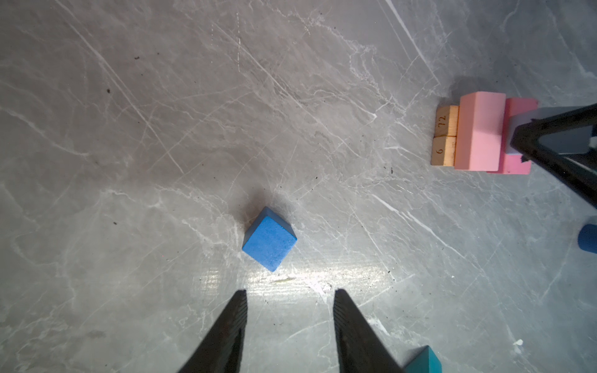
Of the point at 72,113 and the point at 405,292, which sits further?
the point at 405,292

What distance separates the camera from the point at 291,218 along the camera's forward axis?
18.4cm

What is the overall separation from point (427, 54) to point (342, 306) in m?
0.215

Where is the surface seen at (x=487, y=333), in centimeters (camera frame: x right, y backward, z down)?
(21.9, -23.3, 15.6)

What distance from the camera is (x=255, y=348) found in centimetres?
19.1

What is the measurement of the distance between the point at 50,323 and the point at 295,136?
236 millimetres

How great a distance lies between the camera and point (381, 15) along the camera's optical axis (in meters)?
0.180

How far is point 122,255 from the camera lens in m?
0.165

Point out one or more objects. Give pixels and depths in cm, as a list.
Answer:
- dark-blue cube (270, 242): 15.2 cm
- light-blue cube (513, 128): 17.2 cm
- pink bars (479, 128): 17.2 cm

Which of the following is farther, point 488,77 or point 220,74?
point 488,77

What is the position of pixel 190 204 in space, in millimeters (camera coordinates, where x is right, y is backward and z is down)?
(-81, -169, 16)

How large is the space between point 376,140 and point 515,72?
16.0 centimetres

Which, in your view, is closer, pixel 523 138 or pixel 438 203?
pixel 523 138

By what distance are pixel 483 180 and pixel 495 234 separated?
0.059 meters

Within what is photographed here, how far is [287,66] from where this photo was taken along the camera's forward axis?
6.74 inches

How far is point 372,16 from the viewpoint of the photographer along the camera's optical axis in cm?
17.9

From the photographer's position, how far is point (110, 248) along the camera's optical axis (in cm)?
16.3

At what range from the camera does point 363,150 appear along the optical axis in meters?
0.189
